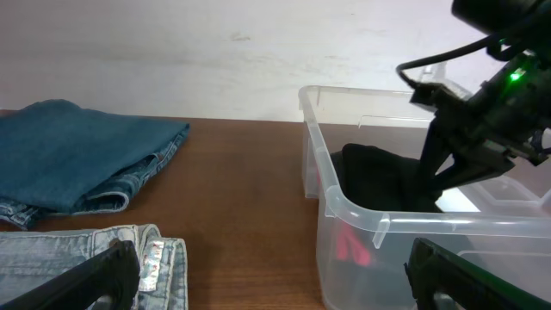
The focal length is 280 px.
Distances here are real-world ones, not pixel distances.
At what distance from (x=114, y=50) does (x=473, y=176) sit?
606mm

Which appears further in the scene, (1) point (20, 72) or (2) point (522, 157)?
(1) point (20, 72)

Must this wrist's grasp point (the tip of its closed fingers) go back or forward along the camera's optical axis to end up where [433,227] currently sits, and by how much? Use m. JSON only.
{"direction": "forward", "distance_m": 0.074}

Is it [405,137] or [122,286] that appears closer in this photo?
[122,286]

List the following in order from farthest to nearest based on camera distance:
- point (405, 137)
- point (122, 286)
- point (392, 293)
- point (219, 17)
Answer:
point (219, 17), point (405, 137), point (392, 293), point (122, 286)

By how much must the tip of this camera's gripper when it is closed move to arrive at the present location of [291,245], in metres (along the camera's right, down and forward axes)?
(0.017, 0.070, 0.226)

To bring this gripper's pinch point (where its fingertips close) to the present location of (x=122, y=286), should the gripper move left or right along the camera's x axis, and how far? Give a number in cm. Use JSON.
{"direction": "left", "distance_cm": 4.6}

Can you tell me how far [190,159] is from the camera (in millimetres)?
462

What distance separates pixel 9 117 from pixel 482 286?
24.06 inches

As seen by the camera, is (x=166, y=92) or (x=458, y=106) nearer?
(x=458, y=106)

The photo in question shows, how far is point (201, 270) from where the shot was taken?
0.929 ft

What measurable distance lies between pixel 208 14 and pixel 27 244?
1.458ft

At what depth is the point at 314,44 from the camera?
54.9cm

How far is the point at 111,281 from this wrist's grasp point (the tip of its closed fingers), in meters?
0.049

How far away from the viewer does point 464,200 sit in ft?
1.338

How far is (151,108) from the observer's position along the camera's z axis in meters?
0.594

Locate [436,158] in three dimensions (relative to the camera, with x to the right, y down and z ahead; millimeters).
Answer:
(164, 3, 287)

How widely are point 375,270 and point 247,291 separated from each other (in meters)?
0.130

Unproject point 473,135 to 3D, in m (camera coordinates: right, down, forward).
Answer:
(0.164, -0.017, 0.232)

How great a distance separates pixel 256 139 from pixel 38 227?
13.69 inches

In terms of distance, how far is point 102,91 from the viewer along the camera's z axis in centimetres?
56.8

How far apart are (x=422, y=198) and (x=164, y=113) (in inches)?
20.35

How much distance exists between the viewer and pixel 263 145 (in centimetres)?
52.7

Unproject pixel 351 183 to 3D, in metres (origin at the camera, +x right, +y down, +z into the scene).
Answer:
(0.092, 0.035, 0.343)

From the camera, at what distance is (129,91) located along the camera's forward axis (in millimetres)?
572

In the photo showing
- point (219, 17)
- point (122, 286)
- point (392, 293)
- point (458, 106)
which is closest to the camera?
point (122, 286)

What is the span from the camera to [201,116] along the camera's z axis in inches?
24.05
